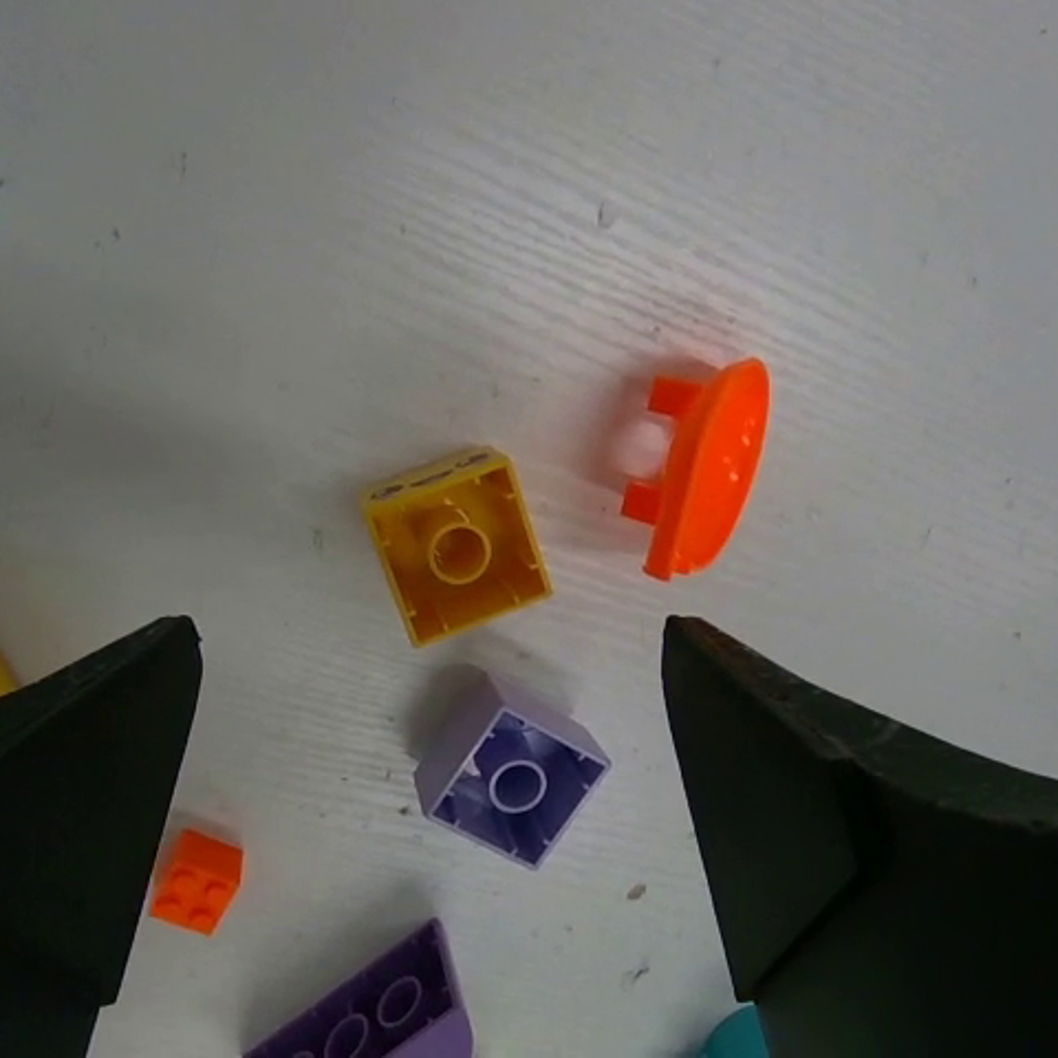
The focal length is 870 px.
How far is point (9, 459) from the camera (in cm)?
17.6
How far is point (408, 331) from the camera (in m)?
0.185
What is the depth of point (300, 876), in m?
0.212
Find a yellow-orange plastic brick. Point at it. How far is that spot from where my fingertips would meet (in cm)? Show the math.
Where the fingertips would meet: pixel (424, 635), depth ≈ 14.9 cm
Yellow-orange plastic brick: pixel (448, 523), depth ≈ 17.6 cm
Ahead = object depth − fingertip depth = 17.6 − 14.9 = 2.7 cm
Right of the fingertips ≈ 0.4 cm
Down from the fingertips ≈ -2.0 cm
Distance = √(ahead² + right² + down²) = √(2.7² + 0.4² + (-2.0)²) = 3.4 cm
